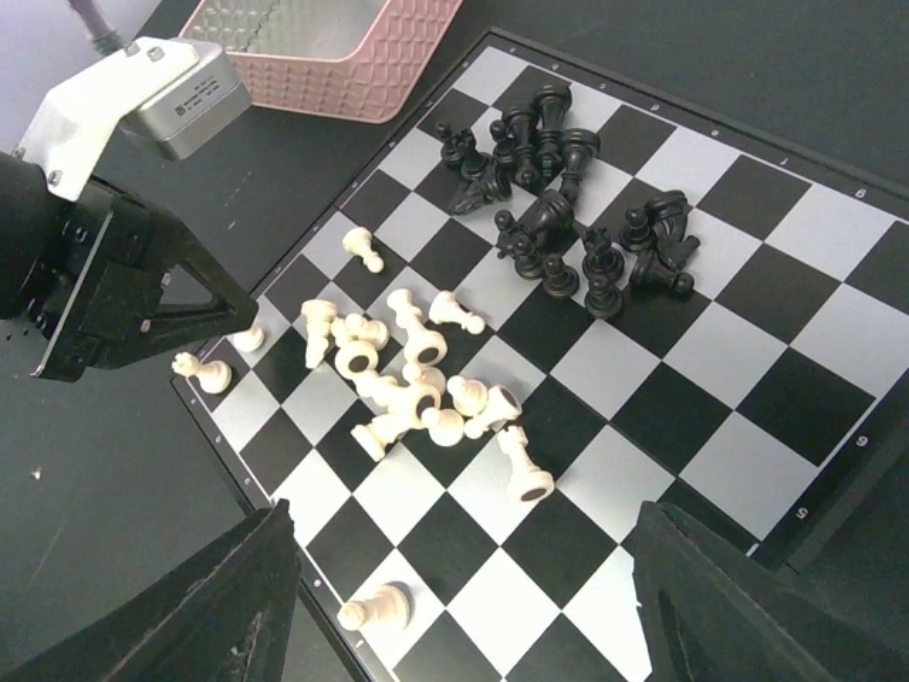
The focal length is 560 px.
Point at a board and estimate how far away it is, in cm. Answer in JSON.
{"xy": [733, 404], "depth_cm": 20.2}
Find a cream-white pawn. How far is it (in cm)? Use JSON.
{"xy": [213, 375], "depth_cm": 29.0}
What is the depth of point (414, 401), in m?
0.224
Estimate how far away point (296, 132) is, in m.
0.378
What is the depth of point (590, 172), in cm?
26.0
